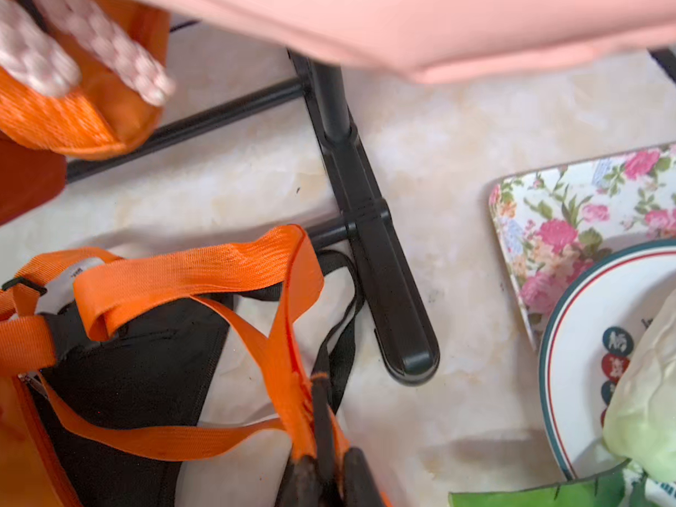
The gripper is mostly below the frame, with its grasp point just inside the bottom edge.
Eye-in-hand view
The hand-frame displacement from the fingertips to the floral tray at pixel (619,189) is 23.2 centimetres right, 0.2 centimetres up and 23.4 centimetres forward.
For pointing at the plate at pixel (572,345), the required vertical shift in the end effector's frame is down.
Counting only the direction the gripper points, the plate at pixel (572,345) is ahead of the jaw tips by 13.9 centimetres.
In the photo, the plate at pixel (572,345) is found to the right of the gripper.
